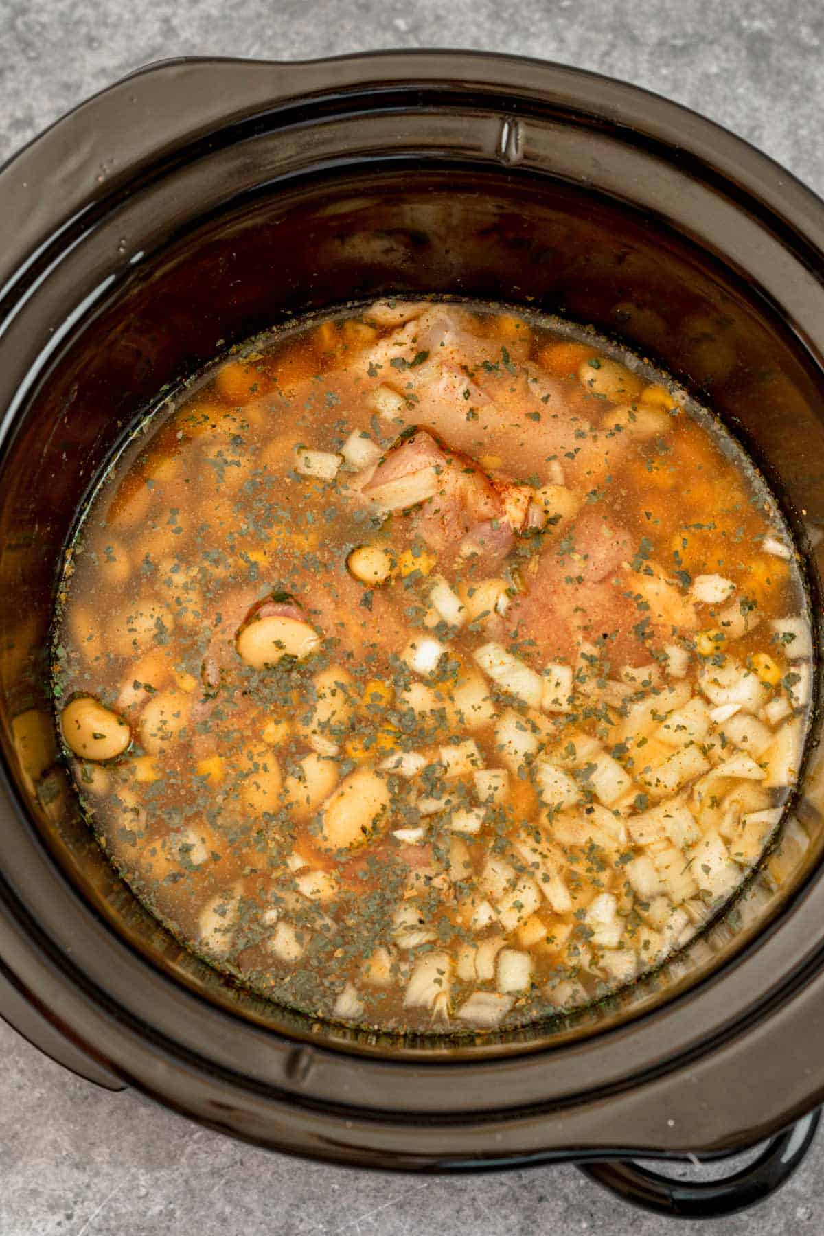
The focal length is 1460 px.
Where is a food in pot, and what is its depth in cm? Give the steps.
Location: (430, 665)
Opposite edges: (60, 616), (807, 715)
Size in the image = sqrt((807 - 60)^2 + (715 - 616)^2) = 754 px
Actual size ≈ 22.5 cm
Depth = focal length * actual size / size in the image = 1460 * 22.5 / 754 = 43.6 cm
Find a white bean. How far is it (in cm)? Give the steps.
Location: (355, 809)
Opposite edges: (329, 848), (378, 775)
Size in the image = sqrt((378 - 329)^2 + (848 - 775)^2) = 88 px
Actual size ≈ 2.5 cm
Depth = focal length * actual size / size in the image = 1460 * 2.5 / 88 = 41.5 cm
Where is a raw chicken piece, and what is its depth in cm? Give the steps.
Location: (491, 402)
Opposite edges: (380, 342), (614, 466)
Size in the image = sqrt((614 - 380)^2 + (466 - 342)^2) = 265 px
Actual size ≈ 8.1 cm
Depth = focal length * actual size / size in the image = 1460 * 8.1 / 265 = 44.6 cm
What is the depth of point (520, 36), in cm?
47.5
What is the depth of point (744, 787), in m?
0.440
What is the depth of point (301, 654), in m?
0.430
